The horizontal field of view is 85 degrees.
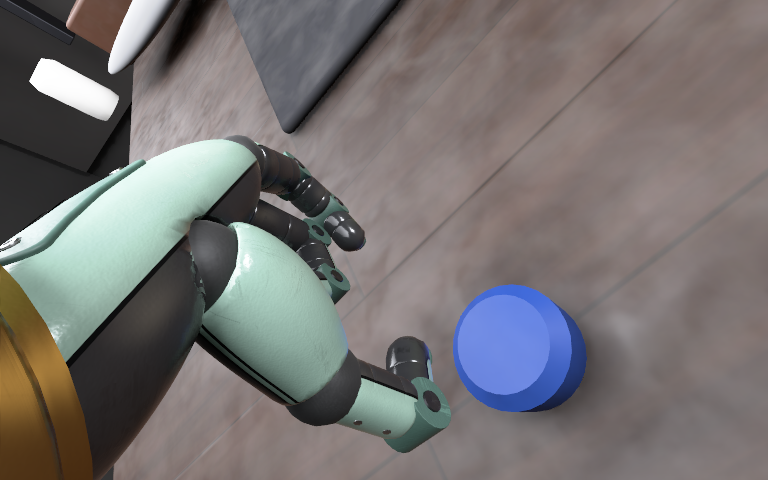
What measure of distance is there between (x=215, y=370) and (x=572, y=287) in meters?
0.294

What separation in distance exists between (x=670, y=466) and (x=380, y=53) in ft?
1.077

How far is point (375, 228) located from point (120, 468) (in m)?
0.357

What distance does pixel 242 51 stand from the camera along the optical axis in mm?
575

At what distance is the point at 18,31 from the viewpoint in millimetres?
1824

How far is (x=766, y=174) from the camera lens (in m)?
0.156

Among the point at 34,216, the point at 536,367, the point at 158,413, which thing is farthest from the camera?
the point at 34,216

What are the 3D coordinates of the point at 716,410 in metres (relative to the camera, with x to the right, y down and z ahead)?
(0.113, 0.058, 0.143)

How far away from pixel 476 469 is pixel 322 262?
12.4 cm

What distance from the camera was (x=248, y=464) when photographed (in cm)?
28.7

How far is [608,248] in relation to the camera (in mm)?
183

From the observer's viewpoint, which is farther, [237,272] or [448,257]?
[448,257]

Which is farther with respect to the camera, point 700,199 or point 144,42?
point 144,42

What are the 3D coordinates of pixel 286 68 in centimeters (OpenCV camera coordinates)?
(-9.9, -17.4, 42.7)

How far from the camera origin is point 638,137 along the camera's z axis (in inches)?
7.51

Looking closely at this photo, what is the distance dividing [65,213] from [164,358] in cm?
2.7

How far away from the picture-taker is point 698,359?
0.151 meters

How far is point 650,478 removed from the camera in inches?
5.84

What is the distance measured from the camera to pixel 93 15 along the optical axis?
3.213ft

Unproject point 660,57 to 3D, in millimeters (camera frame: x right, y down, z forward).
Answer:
(129, -85, 196)

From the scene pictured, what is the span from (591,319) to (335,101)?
282 mm

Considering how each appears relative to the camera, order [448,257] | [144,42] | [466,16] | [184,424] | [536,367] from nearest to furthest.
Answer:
1. [536,367]
2. [448,257]
3. [466,16]
4. [184,424]
5. [144,42]
